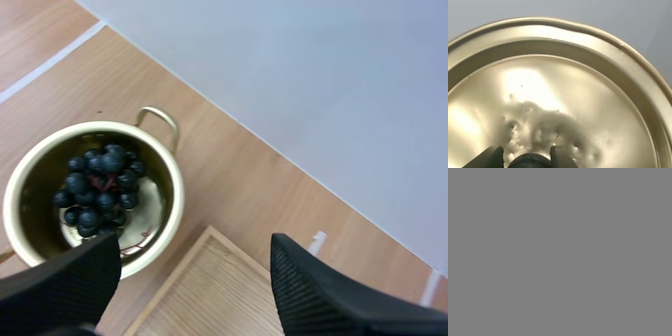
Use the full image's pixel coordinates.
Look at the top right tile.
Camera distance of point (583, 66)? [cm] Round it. 15 cm
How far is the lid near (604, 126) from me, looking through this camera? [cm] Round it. 14 cm
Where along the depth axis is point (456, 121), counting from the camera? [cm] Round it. 14 cm
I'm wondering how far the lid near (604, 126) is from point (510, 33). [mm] 73 mm
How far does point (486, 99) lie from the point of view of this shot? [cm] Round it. 15 cm
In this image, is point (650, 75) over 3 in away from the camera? yes
